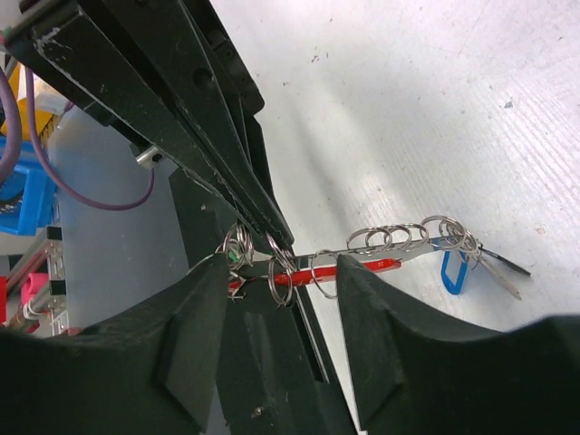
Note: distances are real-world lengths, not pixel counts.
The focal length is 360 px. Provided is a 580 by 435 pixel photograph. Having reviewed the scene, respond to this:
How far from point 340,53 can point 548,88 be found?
190 mm

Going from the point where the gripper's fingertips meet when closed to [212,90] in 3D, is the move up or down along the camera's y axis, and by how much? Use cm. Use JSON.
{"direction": "up", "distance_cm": 6.9}

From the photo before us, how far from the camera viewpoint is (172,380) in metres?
0.07

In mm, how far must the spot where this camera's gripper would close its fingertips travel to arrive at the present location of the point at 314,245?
203

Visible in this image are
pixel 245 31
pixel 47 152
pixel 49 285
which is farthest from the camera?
pixel 47 152

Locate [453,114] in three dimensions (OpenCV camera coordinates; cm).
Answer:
(13.2, -8.1, 28.3)

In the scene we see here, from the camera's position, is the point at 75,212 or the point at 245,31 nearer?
the point at 245,31

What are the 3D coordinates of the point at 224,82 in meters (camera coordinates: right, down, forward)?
(-0.031, -0.065, 0.173)

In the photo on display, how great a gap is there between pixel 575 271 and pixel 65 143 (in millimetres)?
915

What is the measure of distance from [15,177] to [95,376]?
90.9 centimetres

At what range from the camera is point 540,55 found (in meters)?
0.25

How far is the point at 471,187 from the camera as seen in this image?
0.878 ft

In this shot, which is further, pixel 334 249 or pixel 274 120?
pixel 274 120

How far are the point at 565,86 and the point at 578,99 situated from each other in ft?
0.04

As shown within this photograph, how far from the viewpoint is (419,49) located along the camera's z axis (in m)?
0.31

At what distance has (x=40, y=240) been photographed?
0.74 meters

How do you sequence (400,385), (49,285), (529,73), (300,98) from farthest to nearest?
(49,285) > (300,98) > (529,73) > (400,385)

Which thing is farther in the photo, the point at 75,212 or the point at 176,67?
the point at 75,212

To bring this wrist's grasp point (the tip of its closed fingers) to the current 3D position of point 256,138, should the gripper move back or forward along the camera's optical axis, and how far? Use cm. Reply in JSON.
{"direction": "forward", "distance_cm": 4.8}

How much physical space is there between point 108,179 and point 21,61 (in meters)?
0.56

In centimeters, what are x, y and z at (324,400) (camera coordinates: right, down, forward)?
(3.3, 16.6, 31.9)

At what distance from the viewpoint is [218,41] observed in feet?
0.54

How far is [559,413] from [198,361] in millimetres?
82

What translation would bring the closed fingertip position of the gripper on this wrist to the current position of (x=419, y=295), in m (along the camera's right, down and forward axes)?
(0.106, 0.044, 0.131)

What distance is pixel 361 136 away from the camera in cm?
33.3

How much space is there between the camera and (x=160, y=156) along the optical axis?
0.666ft

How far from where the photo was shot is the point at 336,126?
1.155ft
